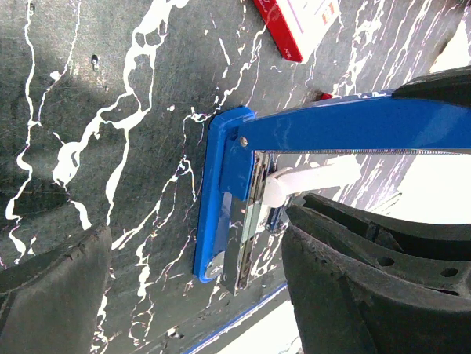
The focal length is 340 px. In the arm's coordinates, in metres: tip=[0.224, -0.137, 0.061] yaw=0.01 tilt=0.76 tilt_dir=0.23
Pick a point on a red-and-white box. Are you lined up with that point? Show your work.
Red-and-white box: pixel (300, 18)
Where the gripper would land, going straight down: (132, 177)
Offset right in the picture ≈ 0.105 m
Offset up in the picture ≈ 0.062 m
Picture right, in the arm's axes = (cos(yaw), sin(yaw)) = (cos(0.01), sin(0.01)) = (1.000, 0.010)
Picture up, in the arm's axes = (-sin(yaw), cos(yaw)) = (-0.010, 1.000)
Move = offset right × picture right + offset up × picture up = 0.105 × (1.000, 0.010) + 0.062 × (-0.010, 1.000) = (0.104, 0.063) m
Goal = tip + move = (0.224, -0.137) + (0.104, 0.063) = (0.328, -0.074) m
Distance to move = √(0.104² + 0.063²) = 0.122 m
Lined up (within 0.02 m)? 0.122 ≥ 0.02, so no
